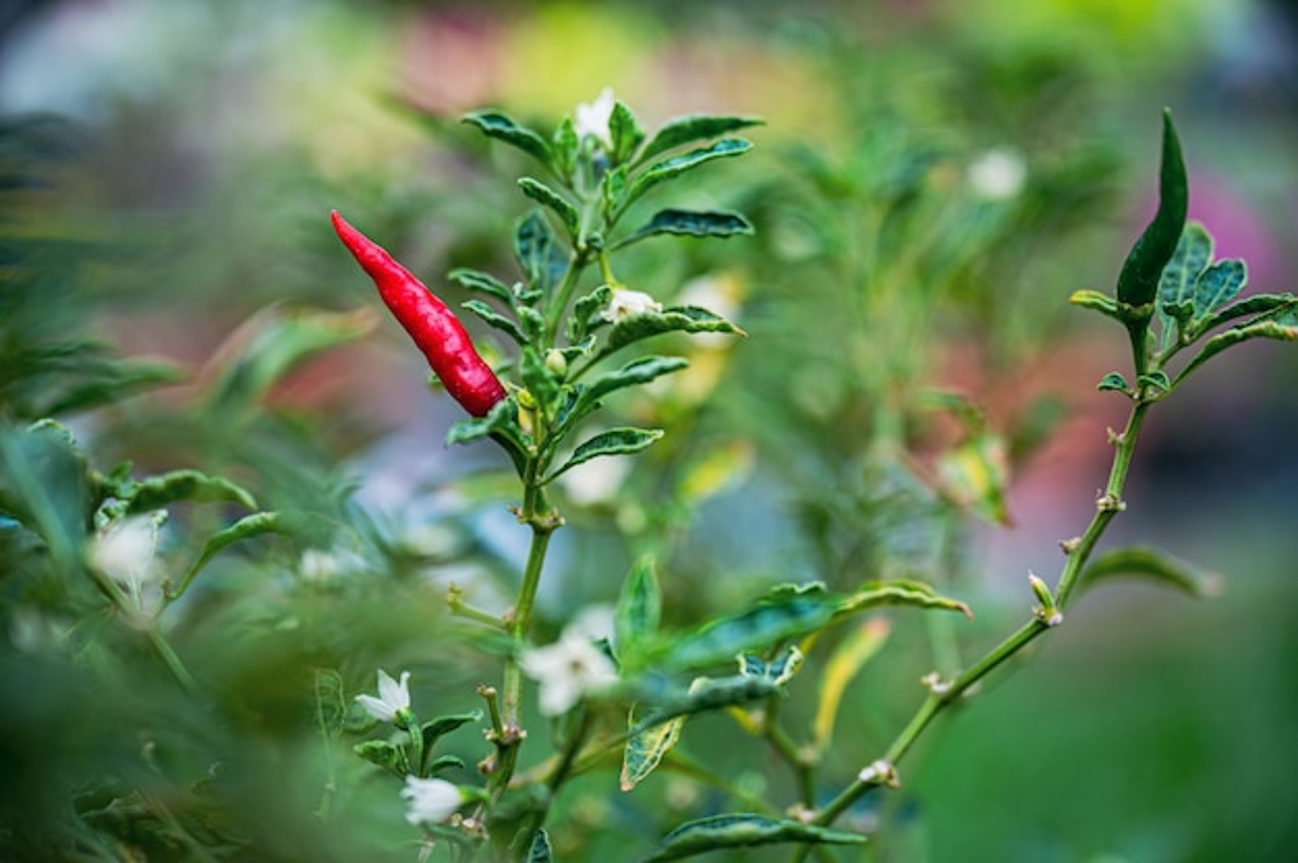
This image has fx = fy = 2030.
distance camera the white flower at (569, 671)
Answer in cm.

37.1

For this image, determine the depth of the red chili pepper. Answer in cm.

40.3

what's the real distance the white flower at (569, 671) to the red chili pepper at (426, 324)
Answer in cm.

7.8

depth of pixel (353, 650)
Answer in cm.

39.2

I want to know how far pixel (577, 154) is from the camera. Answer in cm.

43.8

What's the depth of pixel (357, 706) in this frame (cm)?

40.5

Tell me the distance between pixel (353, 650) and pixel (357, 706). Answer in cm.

1.8

